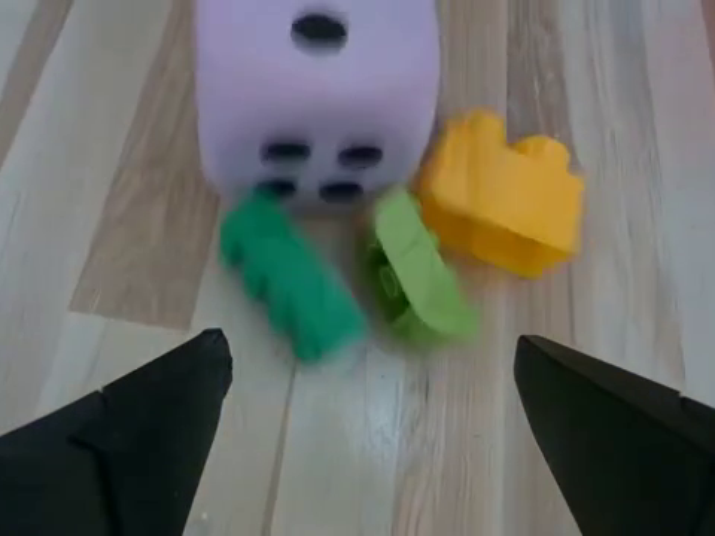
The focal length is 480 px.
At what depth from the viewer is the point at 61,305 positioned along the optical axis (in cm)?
17.6

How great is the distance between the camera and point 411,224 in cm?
18.7

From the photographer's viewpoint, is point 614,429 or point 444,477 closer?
point 614,429

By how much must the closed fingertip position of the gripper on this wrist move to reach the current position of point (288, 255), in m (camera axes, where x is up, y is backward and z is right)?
(0.024, -0.067, -0.029)

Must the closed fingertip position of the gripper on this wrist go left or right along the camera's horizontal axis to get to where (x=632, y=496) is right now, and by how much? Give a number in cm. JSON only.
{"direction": "right", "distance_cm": 3.7}

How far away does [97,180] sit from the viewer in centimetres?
19.6

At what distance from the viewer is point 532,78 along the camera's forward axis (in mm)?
270

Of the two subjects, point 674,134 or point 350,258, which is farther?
point 674,134

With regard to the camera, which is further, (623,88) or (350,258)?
(623,88)

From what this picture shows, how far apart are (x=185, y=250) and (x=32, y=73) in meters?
0.108

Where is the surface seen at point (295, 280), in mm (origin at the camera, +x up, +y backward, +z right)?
(-5, -174, -23)

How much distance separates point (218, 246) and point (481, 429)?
0.428 ft

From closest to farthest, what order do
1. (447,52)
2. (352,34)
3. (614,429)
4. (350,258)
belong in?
1. (614,429)
2. (352,34)
3. (350,258)
4. (447,52)

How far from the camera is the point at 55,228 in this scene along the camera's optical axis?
0.608 ft

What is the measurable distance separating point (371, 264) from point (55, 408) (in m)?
0.130

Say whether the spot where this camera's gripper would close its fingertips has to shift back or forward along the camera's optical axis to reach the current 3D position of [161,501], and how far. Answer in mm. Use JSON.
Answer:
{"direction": "back", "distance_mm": 36}

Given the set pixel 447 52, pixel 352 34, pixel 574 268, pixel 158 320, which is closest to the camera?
pixel 352 34

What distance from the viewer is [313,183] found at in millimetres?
180

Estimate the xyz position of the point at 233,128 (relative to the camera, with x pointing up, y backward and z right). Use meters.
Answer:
(0.043, -0.150, -0.039)

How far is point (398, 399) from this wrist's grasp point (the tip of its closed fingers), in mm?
92

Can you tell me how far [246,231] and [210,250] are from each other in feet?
0.092

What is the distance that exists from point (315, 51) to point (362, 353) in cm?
11.3

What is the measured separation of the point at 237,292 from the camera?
0.193 metres

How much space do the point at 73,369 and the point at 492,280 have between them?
174 mm

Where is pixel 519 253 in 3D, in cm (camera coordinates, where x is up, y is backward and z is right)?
(0.6, -20.7, 6.7)

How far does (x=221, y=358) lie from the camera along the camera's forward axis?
0.327ft

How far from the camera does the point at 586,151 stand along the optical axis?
26.0cm
